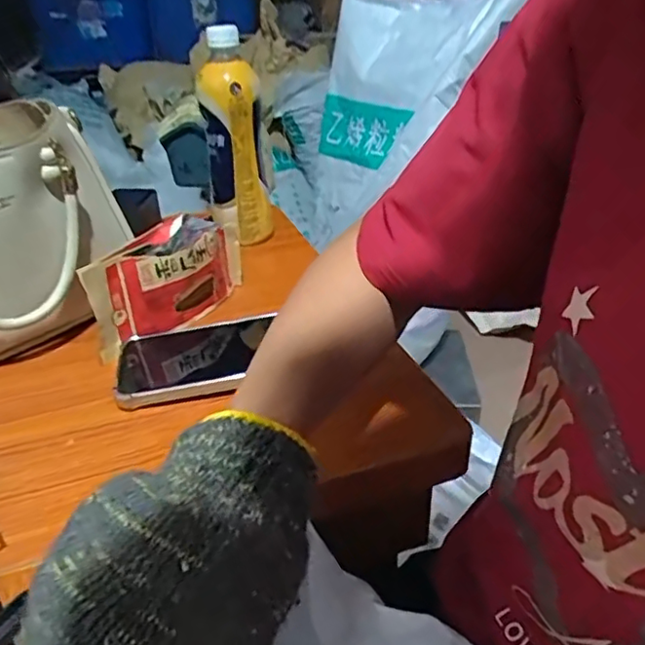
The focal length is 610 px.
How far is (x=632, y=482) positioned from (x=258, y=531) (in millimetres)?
123

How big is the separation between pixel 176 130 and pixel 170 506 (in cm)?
80.9

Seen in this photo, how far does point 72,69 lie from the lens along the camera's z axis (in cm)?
211.6

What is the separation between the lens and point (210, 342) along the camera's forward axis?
53.7 cm

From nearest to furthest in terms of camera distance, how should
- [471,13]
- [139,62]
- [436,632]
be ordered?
[436,632] → [471,13] → [139,62]

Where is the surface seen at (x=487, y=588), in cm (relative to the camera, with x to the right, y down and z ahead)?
(8.7, 14.0, 31.8)

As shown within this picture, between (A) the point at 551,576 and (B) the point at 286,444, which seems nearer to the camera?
(B) the point at 286,444

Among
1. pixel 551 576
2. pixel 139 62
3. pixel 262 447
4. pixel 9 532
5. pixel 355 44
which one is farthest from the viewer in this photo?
pixel 139 62

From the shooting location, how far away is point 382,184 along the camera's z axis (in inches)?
41.37

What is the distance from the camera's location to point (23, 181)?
17.08 inches

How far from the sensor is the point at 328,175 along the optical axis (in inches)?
48.23

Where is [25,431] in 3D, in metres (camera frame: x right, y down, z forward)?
(-0.200, 0.073, 0.407)

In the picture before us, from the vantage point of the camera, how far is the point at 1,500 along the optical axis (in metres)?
0.354

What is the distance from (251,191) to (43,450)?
34.6 centimetres

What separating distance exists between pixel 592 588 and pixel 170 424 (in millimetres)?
274

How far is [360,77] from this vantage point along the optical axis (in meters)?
1.093

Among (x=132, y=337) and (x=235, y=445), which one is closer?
(x=235, y=445)

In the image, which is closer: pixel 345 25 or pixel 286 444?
pixel 286 444

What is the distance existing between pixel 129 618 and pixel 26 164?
355mm

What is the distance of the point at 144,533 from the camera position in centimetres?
18.8

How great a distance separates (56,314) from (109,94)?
63.91 inches

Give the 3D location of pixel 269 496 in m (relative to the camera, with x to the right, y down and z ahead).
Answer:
(-0.018, 0.059, 0.206)

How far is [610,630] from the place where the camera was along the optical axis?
252mm
